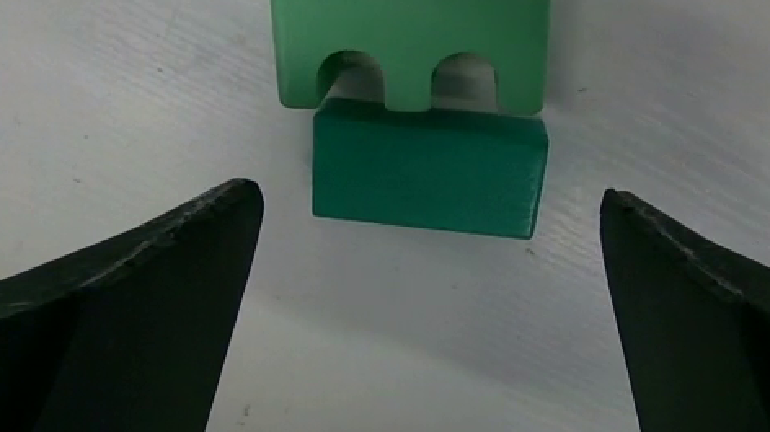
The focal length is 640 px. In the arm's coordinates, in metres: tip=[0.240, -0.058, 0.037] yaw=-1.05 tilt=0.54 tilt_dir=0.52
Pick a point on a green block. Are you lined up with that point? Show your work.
Green block: at (442, 170)
Where the gripper would land: (428, 173)
Offset right in the picture ≈ 0.004 m
Offset up in the picture ≈ 0.001 m
Picture right, in the arm's axes = (cos(yaw), sin(yaw)) = (cos(-1.05), sin(-1.05)) = (0.498, -0.867)
Picture up, in the arm's axes = (-sin(yaw), cos(yaw)) = (0.867, 0.498)
Move = offset right × picture right + offset up × picture up = 0.004 × (0.498, -0.867) + 0.001 × (0.867, 0.498) = (0.003, -0.003) m
New position = tip + move = (0.240, -0.058) + (0.003, -0.003) = (0.243, -0.061) m
Distance to move = √(0.003² + (-0.003)²) = 0.004 m
Lined up (within 0.02 m)? 0.004 < 0.02, so yes
